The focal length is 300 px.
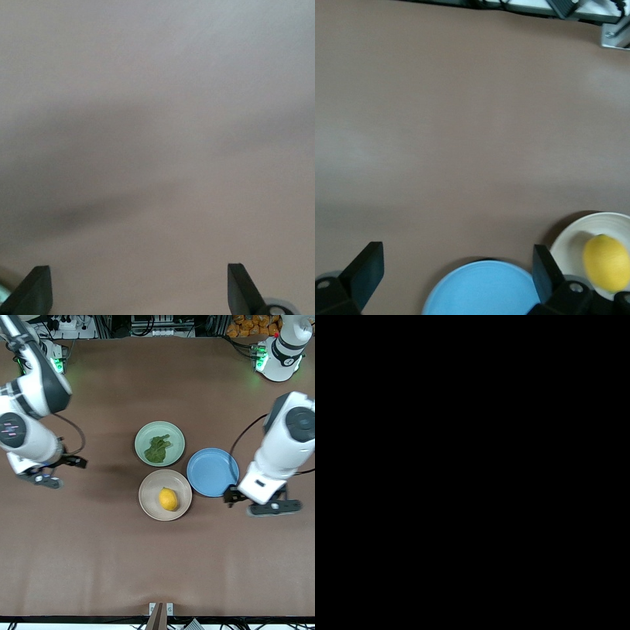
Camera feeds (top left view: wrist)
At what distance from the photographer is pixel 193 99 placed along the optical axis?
0.332 meters

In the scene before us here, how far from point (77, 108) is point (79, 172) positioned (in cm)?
7.5

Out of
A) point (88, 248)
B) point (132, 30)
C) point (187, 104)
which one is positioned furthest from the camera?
point (88, 248)

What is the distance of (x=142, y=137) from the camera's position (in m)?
0.342

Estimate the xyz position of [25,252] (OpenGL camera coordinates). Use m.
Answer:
(-0.168, -0.122, -0.382)

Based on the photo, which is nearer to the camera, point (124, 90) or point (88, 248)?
point (124, 90)

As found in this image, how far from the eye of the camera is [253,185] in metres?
0.368

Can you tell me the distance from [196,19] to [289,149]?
18.3 centimetres

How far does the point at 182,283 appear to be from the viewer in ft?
1.339

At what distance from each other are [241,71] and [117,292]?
325 millimetres

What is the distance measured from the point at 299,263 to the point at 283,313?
355 millimetres

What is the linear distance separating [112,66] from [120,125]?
0.209 ft

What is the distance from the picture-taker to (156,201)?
369 mm

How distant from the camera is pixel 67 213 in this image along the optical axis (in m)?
0.369

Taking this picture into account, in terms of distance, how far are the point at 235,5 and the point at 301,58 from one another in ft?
0.305

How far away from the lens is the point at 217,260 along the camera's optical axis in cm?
40.0

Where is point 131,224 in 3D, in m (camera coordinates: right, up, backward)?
(-0.032, -0.085, -0.377)

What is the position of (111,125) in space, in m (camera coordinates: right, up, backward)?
(-0.051, 0.035, -0.336)

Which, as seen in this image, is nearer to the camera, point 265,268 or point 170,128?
point 170,128

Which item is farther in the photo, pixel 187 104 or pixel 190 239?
pixel 190 239

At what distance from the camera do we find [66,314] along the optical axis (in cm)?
41.5

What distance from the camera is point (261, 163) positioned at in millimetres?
360

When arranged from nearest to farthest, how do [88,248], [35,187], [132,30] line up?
[132,30] → [35,187] → [88,248]
